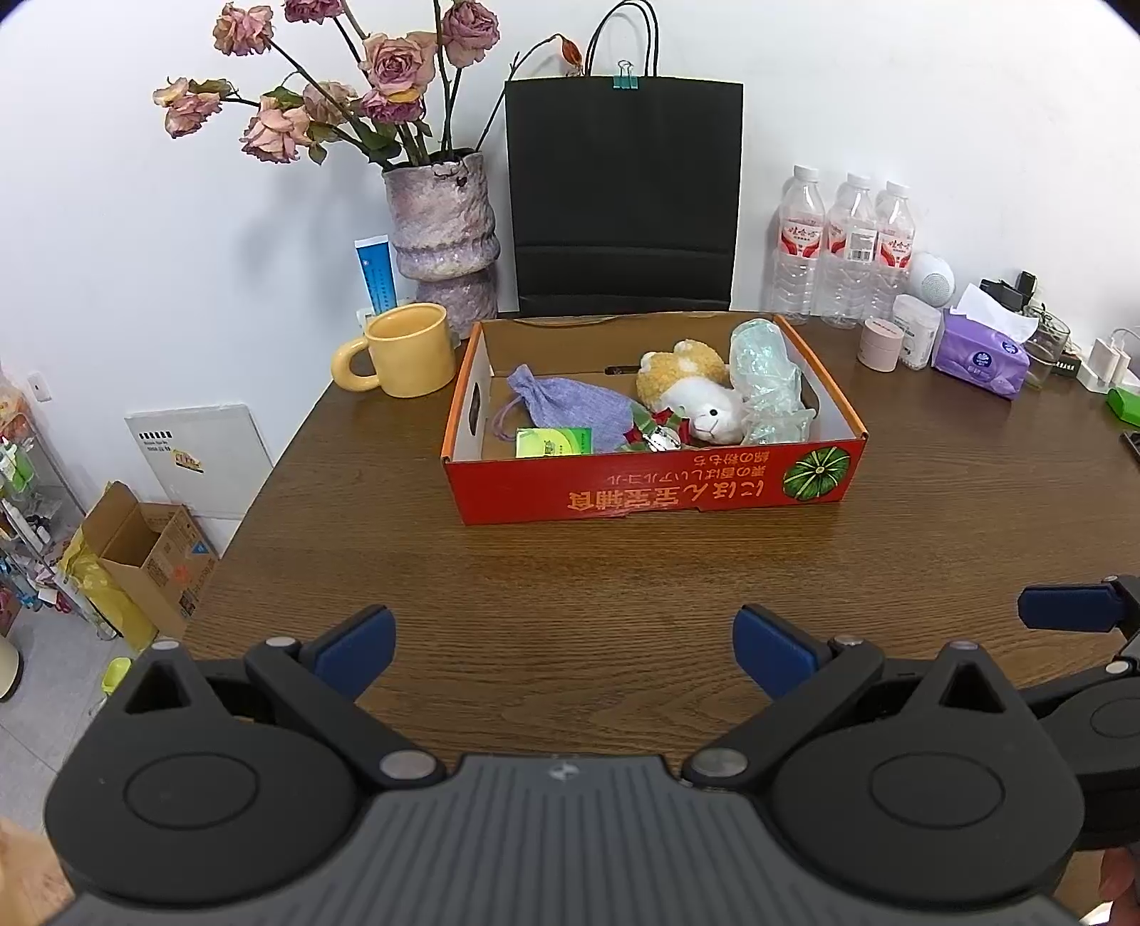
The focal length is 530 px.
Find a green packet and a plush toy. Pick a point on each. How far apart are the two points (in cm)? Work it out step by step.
Green packet: pixel (532, 441), depth ~ 45.6 cm
Plush toy: pixel (686, 380), depth ~ 47.2 cm
Difference across the image ~ 15.0 cm
Depth difference = 47.2 - 45.6 = 1.6 cm
Total distance = sqrt(difference across the image**2 + depth difference**2) = sqrt(15.0**2 + 1.6**2) = 15.1 cm
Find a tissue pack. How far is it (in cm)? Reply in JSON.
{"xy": [980, 355], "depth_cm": 52.6}
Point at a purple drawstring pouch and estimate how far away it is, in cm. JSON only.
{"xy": [556, 399], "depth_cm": 50.8}
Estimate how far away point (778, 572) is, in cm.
37.3
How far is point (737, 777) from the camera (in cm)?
5.6
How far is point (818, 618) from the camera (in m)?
0.338
